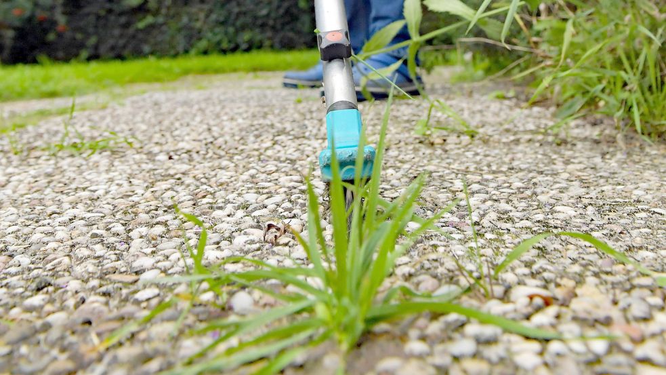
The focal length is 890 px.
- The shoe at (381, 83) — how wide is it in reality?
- ~0.4 ft.
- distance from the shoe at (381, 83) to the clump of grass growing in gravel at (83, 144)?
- ~2.4 ft.
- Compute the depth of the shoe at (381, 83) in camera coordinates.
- ~6.9 ft.
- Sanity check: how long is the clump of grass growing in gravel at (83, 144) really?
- ~0.6 ft.
